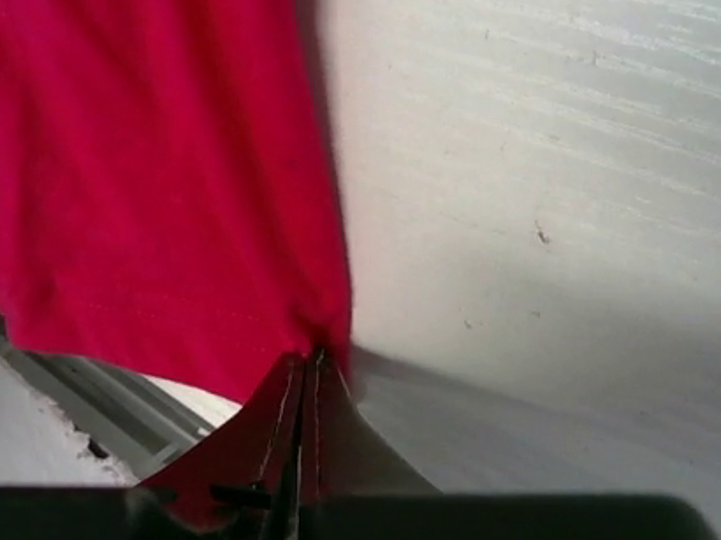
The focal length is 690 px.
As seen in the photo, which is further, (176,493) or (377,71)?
(377,71)

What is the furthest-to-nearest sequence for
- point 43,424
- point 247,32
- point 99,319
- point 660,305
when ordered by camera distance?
point 43,424 > point 99,319 > point 247,32 > point 660,305

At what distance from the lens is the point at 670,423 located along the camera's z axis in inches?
4.18

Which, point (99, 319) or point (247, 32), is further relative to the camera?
point (99, 319)

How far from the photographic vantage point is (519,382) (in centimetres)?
12.1

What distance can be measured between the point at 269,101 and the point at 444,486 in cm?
8.5

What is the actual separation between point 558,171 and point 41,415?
23.4cm

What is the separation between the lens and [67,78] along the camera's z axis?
0.156m

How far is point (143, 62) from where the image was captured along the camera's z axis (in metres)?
0.145

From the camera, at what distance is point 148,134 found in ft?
0.498

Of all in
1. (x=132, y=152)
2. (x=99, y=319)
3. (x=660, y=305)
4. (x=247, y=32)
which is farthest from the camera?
(x=99, y=319)

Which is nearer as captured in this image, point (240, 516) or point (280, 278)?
point (240, 516)

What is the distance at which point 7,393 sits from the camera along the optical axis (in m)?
0.281

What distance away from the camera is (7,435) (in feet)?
0.987

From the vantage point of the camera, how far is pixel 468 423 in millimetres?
132

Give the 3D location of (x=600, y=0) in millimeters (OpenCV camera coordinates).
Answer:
(31, -35, 92)

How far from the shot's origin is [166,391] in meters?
0.213

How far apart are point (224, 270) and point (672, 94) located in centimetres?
9.6

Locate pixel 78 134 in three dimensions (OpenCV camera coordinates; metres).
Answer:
(-0.067, -0.032, 0.162)

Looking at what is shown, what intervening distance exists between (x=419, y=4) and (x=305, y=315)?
64 millimetres

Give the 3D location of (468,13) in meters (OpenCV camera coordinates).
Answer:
(0.016, -0.038, 0.104)

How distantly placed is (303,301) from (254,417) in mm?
42

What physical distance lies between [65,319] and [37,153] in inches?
1.81
